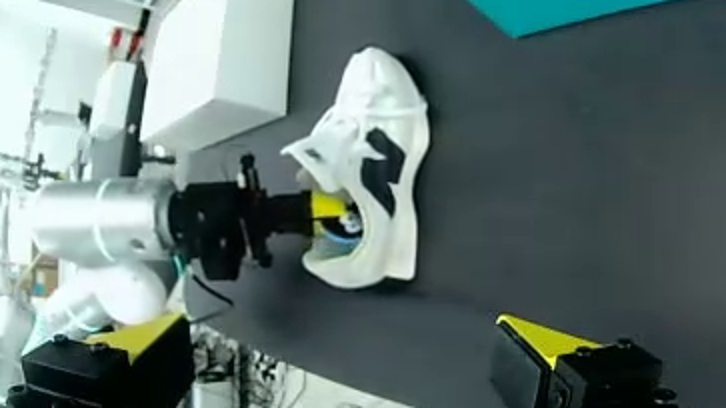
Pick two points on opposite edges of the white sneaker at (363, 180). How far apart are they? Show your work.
Actual size: about 25.7 cm
Opposite edges: (345, 70), (380, 281)
Size in pixels = sqrt((380 - 345)^2 + (281 - 70)^2) = 214 px
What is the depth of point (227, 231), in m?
0.413
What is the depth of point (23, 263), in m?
3.254
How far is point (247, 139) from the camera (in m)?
0.794
